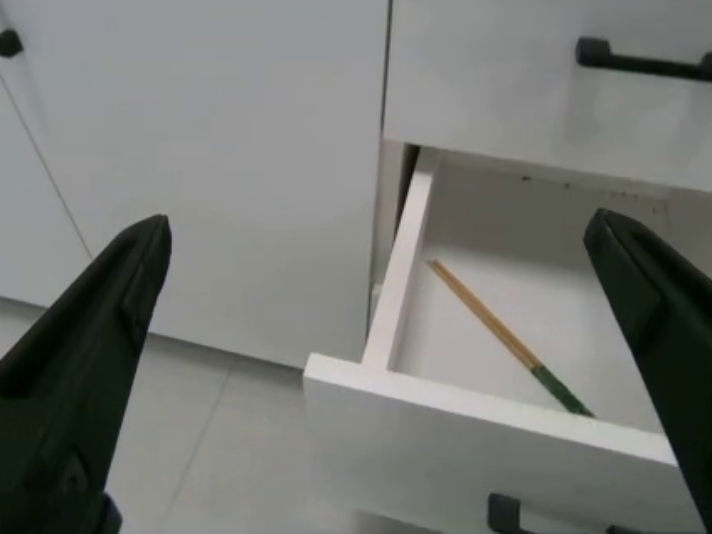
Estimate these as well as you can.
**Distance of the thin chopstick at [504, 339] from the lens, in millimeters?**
561

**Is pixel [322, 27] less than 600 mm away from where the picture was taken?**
Yep

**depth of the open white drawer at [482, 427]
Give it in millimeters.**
323

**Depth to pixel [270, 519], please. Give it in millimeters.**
792

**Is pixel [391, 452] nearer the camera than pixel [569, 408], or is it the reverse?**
pixel [391, 452]

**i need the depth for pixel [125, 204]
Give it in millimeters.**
622

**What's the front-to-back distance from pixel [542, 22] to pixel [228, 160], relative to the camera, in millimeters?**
160

